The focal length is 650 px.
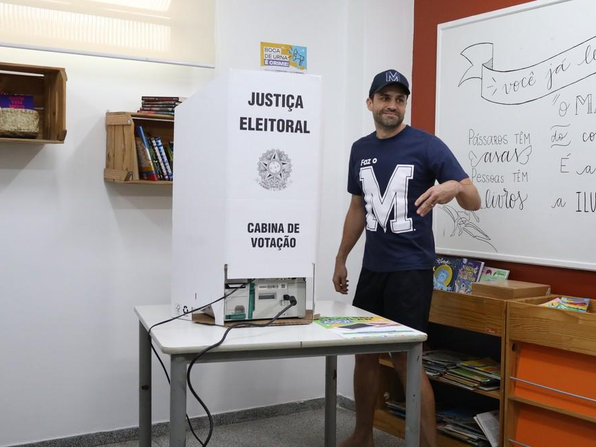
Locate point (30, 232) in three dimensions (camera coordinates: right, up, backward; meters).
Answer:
(-1.24, -0.04, -3.03)

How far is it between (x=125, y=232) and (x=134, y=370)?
69cm

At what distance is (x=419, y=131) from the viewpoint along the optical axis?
2.73m

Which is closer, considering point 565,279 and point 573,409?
point 573,409

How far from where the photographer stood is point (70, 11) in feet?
9.80

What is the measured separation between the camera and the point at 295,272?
2.07 meters

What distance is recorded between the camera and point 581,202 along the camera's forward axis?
2.85 meters

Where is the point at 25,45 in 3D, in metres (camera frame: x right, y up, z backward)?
(-1.20, 0.78, -2.88)

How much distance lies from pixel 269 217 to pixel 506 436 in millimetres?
1517

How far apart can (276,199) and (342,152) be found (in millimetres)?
1850

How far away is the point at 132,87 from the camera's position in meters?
3.20

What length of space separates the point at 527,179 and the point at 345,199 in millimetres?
1099

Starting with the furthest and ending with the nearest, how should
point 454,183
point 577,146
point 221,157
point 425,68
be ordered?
point 425,68 → point 577,146 → point 454,183 → point 221,157

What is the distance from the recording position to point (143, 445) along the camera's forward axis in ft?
8.23

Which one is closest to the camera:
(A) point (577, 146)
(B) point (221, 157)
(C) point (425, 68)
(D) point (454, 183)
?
(B) point (221, 157)

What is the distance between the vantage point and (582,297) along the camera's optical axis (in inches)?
113

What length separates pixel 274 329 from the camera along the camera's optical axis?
2004mm

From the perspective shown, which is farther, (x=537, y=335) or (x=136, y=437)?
(x=136, y=437)

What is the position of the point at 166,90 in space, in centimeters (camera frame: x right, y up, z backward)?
(-67, 68, -329)

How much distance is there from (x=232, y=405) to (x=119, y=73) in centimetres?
183

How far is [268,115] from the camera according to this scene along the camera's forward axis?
2020mm

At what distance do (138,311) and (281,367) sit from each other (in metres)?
1.51

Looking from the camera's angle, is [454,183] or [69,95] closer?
[454,183]
